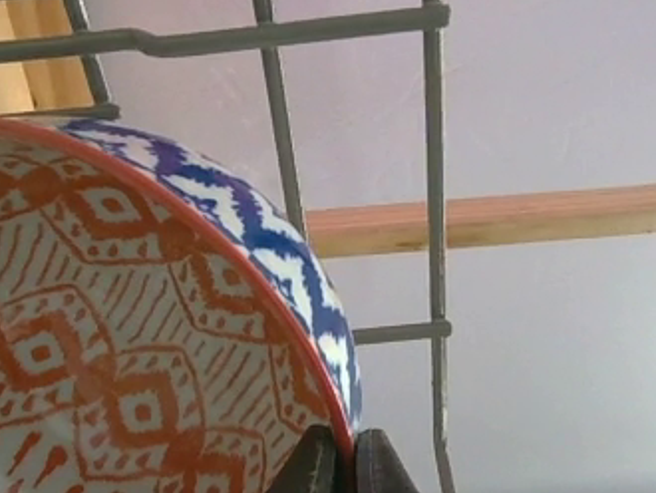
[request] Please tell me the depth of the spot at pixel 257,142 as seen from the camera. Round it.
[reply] 0.65m
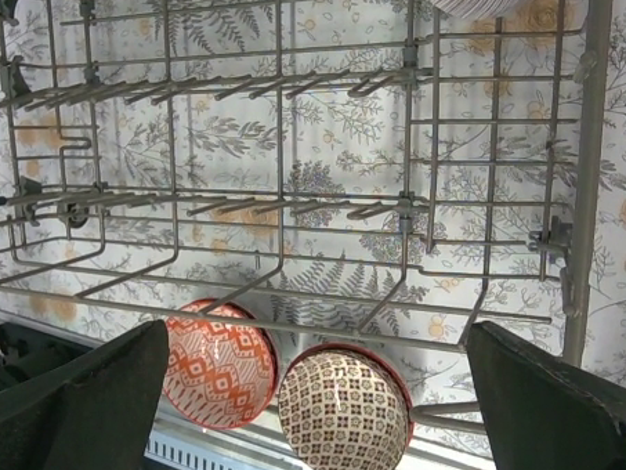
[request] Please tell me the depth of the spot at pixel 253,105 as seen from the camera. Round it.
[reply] 0.50m
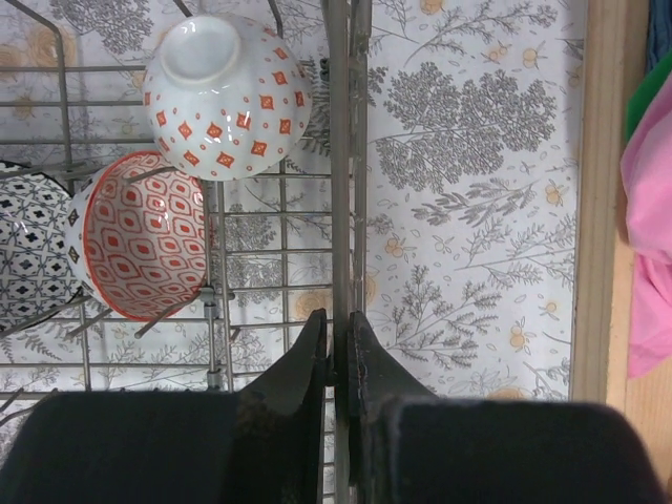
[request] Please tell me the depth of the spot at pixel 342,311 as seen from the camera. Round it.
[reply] 0.13m
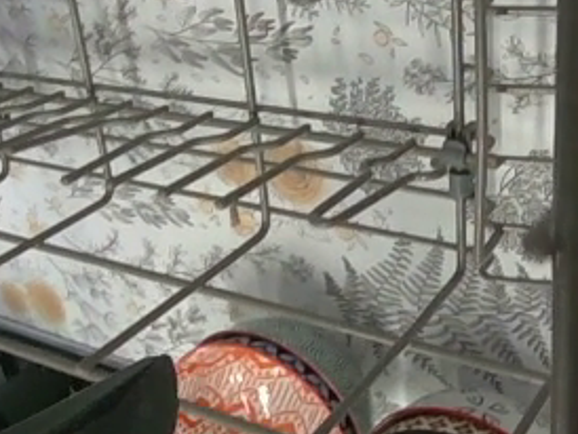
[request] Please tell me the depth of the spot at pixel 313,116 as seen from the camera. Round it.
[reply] 0.43m
